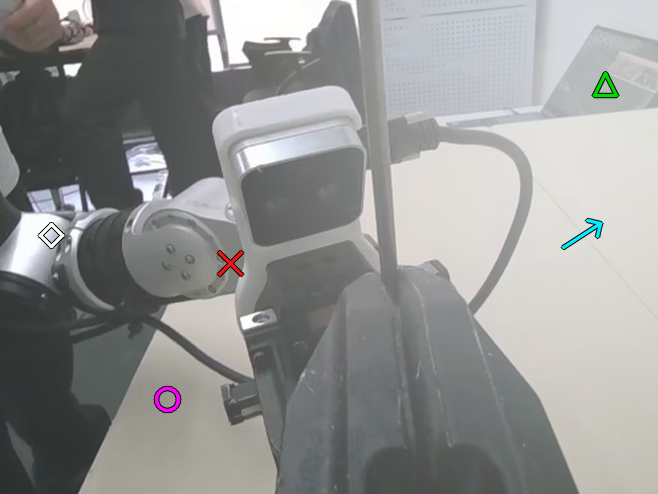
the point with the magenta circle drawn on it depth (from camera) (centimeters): 35
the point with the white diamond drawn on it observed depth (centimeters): 31
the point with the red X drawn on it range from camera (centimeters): 27
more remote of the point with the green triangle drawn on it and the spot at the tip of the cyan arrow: point with the green triangle drawn on it
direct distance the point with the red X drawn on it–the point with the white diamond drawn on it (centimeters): 12
